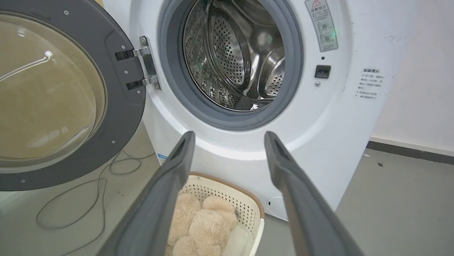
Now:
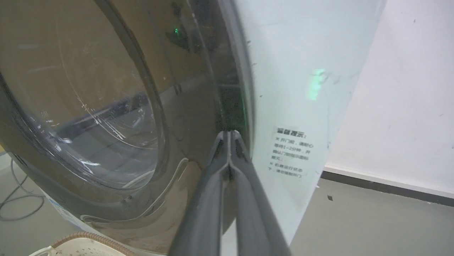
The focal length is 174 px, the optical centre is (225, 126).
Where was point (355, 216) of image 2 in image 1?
[405, 180]
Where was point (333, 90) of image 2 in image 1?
[396, 44]
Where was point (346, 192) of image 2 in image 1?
[396, 161]
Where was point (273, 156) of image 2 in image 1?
[359, 87]
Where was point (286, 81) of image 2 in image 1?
[371, 42]
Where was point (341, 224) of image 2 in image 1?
[391, 185]
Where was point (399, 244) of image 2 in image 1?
[448, 203]
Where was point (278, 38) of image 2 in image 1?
[368, 21]
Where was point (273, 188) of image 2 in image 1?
[356, 108]
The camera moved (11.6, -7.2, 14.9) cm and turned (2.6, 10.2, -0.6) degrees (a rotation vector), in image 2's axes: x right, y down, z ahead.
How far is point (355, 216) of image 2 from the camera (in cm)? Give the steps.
In image 1: (405, 180)
Lens distortion: too large to triangulate
Estimated depth ≈ 61.2 cm
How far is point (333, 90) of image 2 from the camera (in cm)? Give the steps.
In image 1: (396, 44)
Lens distortion: too large to triangulate
Estimated depth ≈ 11.1 cm
